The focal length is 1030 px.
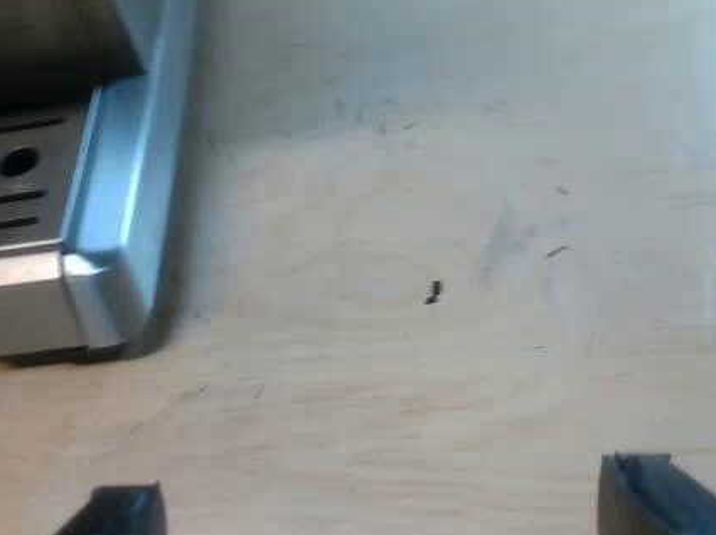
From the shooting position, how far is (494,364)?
0.407 m

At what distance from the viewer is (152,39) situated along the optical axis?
505 mm

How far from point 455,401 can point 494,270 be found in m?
0.069

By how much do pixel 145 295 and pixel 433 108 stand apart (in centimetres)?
17.8

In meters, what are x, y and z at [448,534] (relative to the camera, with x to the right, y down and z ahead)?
(0.032, 0.095, 0.361)

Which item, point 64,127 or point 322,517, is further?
point 64,127

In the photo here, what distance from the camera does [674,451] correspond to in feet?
1.202

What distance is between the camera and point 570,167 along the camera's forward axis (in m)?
0.473

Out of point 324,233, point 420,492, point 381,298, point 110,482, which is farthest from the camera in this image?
point 324,233

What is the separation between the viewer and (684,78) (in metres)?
0.499

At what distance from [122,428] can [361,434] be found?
3.96 inches

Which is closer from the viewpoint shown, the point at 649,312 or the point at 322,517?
the point at 322,517

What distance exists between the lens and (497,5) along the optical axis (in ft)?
1.856

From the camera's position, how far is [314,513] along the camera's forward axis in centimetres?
37.6

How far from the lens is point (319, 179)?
0.499 meters

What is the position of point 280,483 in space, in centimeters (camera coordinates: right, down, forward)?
(-2.9, 8.2, 38.7)

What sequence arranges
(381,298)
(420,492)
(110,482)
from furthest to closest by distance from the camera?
(381,298) → (110,482) → (420,492)

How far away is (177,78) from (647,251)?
24.5 centimetres

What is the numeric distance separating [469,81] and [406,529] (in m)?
0.252

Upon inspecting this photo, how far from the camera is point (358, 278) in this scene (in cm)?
45.1

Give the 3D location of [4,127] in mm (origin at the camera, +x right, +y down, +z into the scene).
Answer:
(-160, -64, 473)

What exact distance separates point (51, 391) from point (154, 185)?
3.93 inches
